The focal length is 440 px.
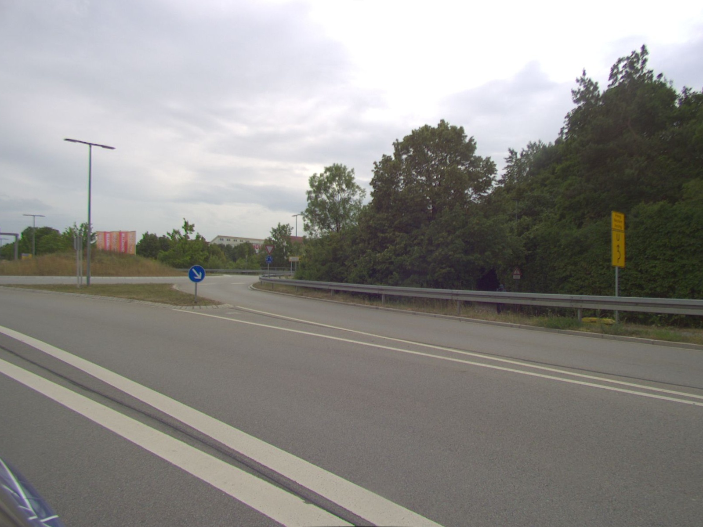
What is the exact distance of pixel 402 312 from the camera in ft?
49.1

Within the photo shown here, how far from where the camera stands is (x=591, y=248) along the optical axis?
17944 millimetres

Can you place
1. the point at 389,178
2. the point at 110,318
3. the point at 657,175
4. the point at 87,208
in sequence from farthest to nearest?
the point at 87,208 → the point at 389,178 → the point at 657,175 → the point at 110,318

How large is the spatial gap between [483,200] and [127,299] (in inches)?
615

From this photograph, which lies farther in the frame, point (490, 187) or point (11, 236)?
point (11, 236)

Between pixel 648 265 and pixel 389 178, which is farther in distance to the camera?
pixel 389 178

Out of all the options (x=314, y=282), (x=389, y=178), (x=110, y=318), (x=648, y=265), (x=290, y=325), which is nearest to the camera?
(x=290, y=325)

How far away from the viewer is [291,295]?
2276 centimetres

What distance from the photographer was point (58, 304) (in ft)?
52.9

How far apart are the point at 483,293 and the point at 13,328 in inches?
481

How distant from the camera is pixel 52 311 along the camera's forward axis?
1378 cm

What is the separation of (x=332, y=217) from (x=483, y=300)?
18.8 metres

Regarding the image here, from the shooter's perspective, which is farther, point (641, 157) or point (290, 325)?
point (641, 157)

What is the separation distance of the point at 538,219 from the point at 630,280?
14775 mm

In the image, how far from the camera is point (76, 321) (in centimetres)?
1142

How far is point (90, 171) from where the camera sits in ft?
83.8

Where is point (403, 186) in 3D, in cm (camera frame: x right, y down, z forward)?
(246, -357, 2081)

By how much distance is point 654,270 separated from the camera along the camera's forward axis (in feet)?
46.0

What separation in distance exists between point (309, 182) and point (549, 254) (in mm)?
17442

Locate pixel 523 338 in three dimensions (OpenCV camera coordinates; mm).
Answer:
(3571, 1512, 9013)

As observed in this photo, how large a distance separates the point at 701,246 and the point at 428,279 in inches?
363

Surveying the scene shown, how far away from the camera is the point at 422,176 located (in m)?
22.6

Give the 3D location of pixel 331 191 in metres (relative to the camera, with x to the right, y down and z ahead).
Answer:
(-1.49, -5.43, 33.93)
